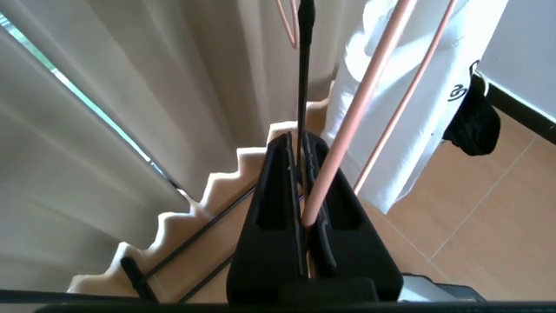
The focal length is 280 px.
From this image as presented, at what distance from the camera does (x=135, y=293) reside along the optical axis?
3.364ft

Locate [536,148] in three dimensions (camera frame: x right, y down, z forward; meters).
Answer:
(1.143, -0.035, 1.222)

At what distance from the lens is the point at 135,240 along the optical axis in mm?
1024

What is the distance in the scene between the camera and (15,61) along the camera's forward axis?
1.446 feet

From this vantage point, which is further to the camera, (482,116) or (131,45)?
(482,116)

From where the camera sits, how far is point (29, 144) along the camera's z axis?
0.563 meters

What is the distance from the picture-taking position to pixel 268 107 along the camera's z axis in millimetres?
1052

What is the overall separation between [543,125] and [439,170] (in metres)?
0.494

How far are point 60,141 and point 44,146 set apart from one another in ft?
0.094

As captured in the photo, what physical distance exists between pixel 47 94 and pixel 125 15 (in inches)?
7.88

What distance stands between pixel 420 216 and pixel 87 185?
3.777ft

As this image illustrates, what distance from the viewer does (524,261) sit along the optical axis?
3.323 feet

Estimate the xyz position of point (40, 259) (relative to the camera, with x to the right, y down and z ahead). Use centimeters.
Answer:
(-63.7, 28.1, 76.4)

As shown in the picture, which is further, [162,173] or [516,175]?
[516,175]

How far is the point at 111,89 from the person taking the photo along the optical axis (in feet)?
1.875

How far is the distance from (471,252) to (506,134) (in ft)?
1.966

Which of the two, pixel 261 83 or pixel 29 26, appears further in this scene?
pixel 261 83

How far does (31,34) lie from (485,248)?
1.411m

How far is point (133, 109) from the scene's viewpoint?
64.7 centimetres

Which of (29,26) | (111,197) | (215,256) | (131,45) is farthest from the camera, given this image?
(215,256)

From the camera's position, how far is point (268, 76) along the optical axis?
0.927 meters

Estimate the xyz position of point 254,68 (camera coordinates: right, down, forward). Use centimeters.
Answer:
(-5.9, -26.3, 84.3)

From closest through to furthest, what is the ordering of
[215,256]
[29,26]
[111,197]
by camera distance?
[29,26], [111,197], [215,256]
